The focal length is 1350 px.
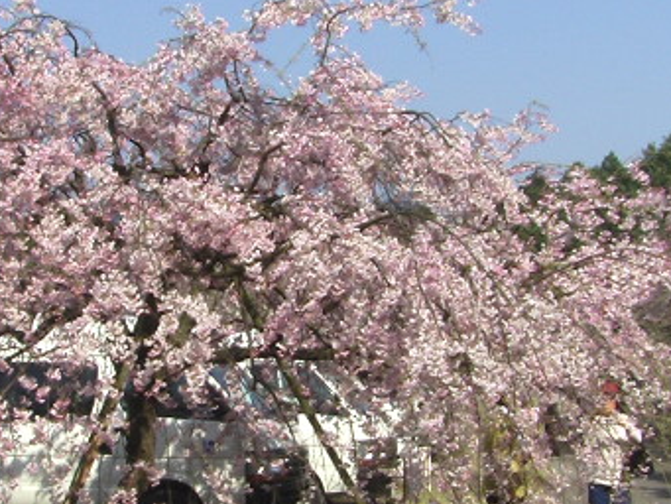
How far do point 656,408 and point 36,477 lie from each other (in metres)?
4.15

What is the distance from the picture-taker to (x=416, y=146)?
8.39m

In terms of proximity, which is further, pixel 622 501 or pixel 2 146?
pixel 622 501

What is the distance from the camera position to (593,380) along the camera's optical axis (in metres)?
8.28

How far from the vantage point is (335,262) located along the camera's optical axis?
297 inches

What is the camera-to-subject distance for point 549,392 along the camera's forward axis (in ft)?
26.4

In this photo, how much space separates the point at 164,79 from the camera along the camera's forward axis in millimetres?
8240

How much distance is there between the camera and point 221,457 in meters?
8.52

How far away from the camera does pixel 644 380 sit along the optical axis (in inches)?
353

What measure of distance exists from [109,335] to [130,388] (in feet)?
2.74

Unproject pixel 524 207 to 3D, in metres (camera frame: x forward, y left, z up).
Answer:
(9.11, -1.25, 0.29)

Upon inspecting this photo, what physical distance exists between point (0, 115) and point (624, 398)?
449 cm

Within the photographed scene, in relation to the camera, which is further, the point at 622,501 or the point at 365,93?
the point at 622,501

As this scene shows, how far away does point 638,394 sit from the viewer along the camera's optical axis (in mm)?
9087

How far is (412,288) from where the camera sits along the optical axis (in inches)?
299

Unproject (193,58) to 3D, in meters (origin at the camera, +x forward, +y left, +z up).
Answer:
(8.14, 0.86, 1.17)

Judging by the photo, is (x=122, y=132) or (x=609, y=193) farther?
(x=609, y=193)

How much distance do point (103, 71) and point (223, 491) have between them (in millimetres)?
2681

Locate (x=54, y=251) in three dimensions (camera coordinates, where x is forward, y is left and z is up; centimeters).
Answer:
(737, 156, 1)

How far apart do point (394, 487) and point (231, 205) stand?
6.21ft

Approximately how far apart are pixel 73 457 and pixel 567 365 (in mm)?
2931
